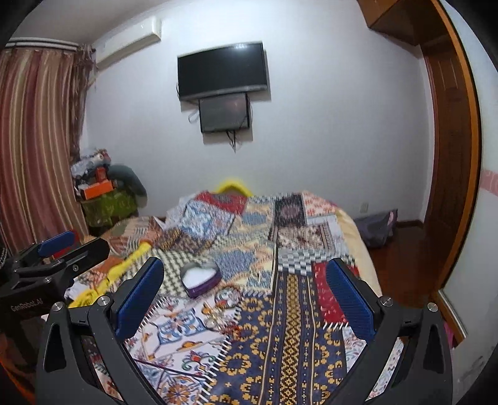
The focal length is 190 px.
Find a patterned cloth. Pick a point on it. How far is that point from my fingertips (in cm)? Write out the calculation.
Where the fingertips would meet: pixel (243, 259), depth ≈ 12.9 cm
Patterned cloth: pixel (234, 204), depth ≈ 94.3 cm
Ahead = object depth - fingertip depth = 94.3 - 12.9 = 81.4 cm
Right of the fingertips ≈ -4.1 cm
Down from the fingertips ≈ -4.4 cm
Total distance = √(ahead² + right² + down²) = √(81.4² + (-4.1)² + (-4.4)²) = 81.6 cm
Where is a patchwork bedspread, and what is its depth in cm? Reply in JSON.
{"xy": [289, 346], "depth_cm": 21.9}
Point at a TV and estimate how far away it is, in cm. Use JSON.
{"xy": [236, 68], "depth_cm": 121.3}
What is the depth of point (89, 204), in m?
1.361
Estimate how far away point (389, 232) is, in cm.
124.8
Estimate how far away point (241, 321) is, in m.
0.284
